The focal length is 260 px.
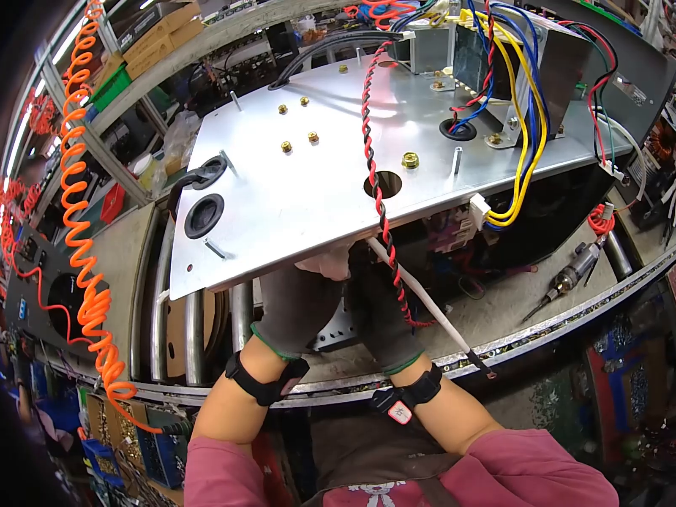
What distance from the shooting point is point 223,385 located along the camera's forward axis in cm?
23.9

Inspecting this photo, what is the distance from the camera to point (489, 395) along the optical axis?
856 mm

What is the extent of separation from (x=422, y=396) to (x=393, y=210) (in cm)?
26.1

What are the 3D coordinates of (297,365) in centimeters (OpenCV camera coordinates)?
(-5.5, 14.1, 30.7)

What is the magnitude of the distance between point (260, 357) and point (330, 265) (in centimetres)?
13.6

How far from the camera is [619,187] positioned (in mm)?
365

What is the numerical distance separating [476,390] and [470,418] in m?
0.808

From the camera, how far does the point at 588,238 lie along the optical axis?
362 millimetres

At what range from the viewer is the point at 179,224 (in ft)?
0.642

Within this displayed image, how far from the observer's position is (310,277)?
23.7 centimetres

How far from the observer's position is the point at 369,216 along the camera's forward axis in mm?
151

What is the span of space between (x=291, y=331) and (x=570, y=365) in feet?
4.243

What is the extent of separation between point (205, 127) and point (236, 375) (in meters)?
0.292

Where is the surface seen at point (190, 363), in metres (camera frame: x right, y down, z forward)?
(-0.338, 0.239, 0.476)

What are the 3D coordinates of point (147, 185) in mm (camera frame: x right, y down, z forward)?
(-748, -251, 777)

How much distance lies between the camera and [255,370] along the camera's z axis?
24.0 centimetres

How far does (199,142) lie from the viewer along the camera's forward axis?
259 millimetres
